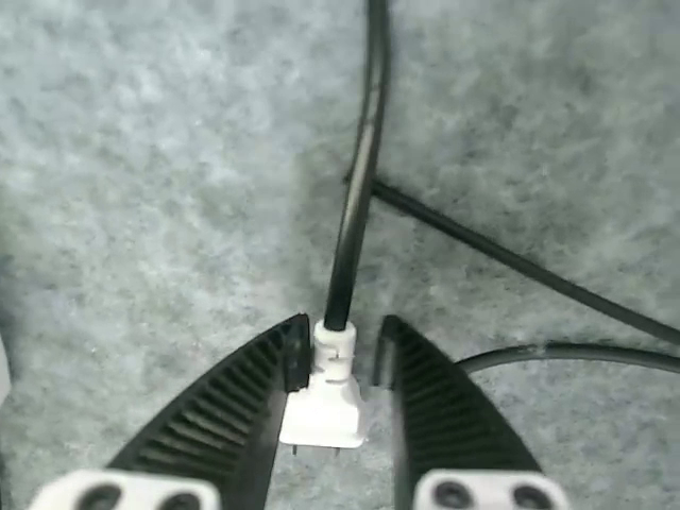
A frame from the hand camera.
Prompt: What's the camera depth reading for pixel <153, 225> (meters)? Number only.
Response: 0.126

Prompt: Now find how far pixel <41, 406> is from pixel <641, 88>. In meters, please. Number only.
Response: 0.187

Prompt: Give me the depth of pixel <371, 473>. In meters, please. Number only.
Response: 0.155

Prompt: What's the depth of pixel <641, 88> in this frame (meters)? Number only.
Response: 0.105

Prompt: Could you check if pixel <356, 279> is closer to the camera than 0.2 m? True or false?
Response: true

